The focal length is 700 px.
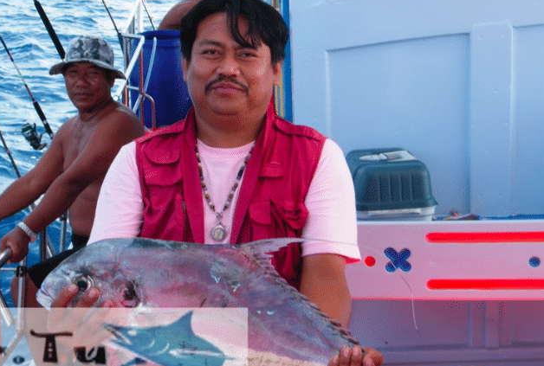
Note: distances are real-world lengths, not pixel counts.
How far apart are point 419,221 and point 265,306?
1.12m

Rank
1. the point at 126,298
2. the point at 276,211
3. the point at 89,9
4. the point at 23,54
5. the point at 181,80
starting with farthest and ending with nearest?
the point at 89,9 → the point at 23,54 → the point at 181,80 → the point at 276,211 → the point at 126,298

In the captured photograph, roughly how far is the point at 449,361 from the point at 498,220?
2.32 ft

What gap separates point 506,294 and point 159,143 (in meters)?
1.43

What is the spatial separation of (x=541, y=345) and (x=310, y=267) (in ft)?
5.27

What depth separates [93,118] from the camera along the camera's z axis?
12.0 feet

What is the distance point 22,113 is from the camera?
11853mm

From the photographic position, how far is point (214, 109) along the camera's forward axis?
190 centimetres

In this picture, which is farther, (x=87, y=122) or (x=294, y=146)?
(x=87, y=122)

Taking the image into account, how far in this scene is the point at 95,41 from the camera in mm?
3620

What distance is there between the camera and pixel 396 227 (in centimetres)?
258

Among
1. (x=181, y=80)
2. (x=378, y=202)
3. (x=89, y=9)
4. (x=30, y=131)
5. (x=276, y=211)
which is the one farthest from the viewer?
(x=89, y=9)

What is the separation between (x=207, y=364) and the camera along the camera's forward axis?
5.43ft

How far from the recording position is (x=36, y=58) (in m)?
13.8

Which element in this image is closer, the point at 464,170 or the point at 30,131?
the point at 464,170

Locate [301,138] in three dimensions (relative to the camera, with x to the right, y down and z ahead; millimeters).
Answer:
(81, -124, 1957)

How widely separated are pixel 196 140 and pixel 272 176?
10.6 inches

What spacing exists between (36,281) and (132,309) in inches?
70.7

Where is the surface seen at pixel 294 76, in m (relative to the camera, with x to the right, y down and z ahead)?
(0.10, -0.47, 3.07)

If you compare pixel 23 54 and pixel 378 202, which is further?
pixel 23 54

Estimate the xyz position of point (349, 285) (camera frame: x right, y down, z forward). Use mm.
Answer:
(287, 379, 2607)

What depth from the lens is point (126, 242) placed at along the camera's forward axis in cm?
162

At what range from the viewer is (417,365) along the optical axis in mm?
2995
